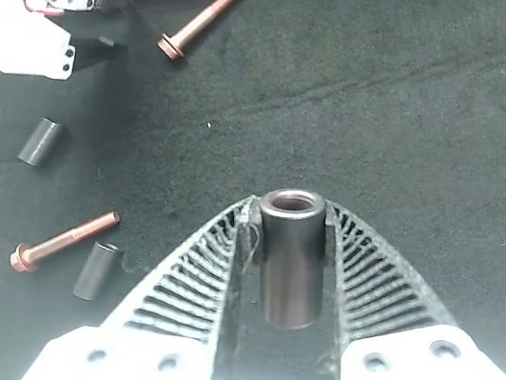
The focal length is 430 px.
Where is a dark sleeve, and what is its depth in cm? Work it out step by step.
Location: (290, 266)
Edges: (293, 190), (293, 329)
Span in the image = 329 − 190 = 139 px
Actual span ≈ 4.2 cm
Distance = focal length × actual span / span in the image = 430 × 4.2 / 139 = 13.0 cm
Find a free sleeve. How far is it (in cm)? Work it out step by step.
Location: (97, 270)
Edges: (84, 264), (107, 277)
Span in the image = √((107 − 84)² + (277 − 264)²) = 26 px
Actual span ≈ 1.6 cm
Distance = focal length × actual span / span in the image = 430 × 1.6 / 26 = 26.5 cm
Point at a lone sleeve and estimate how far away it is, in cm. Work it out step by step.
Location: (41, 141)
Edges: (27, 163), (55, 121)
Span in the image = √((55 − 27)² + (163 − 121)²) = 50 px
Actual span ≈ 3.4 cm
Distance = focal length × actual span / span in the image = 430 × 3.4 / 50 = 29.2 cm
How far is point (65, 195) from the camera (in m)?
0.307
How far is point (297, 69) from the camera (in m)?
0.299
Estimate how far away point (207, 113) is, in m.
0.303
